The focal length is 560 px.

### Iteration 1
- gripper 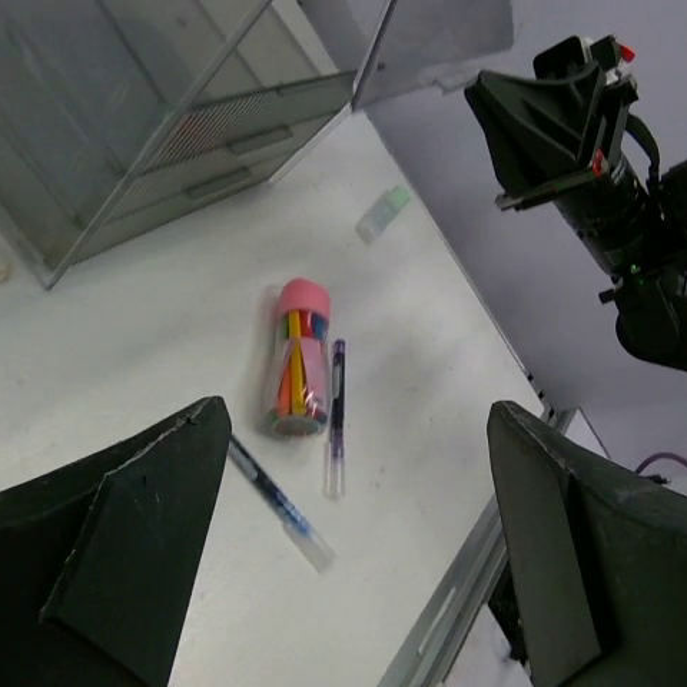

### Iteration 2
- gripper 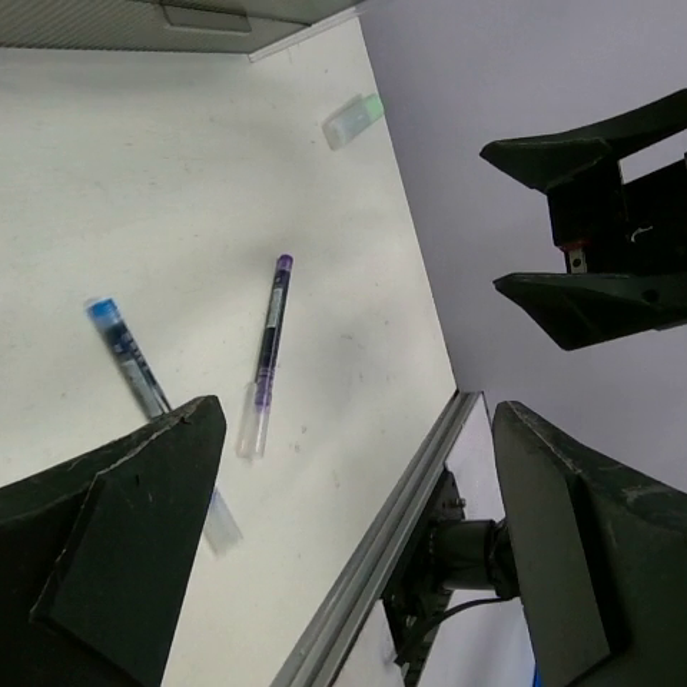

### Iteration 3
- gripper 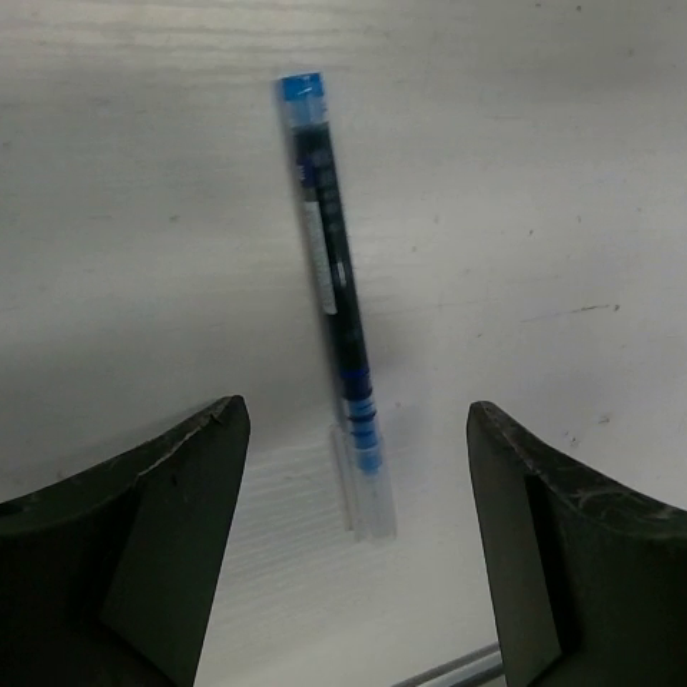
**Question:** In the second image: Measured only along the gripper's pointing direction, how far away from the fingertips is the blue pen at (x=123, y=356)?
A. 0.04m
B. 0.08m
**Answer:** B

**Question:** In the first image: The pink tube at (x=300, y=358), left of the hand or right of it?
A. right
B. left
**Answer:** B

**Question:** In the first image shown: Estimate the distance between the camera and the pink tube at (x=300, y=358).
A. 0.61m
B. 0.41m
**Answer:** B

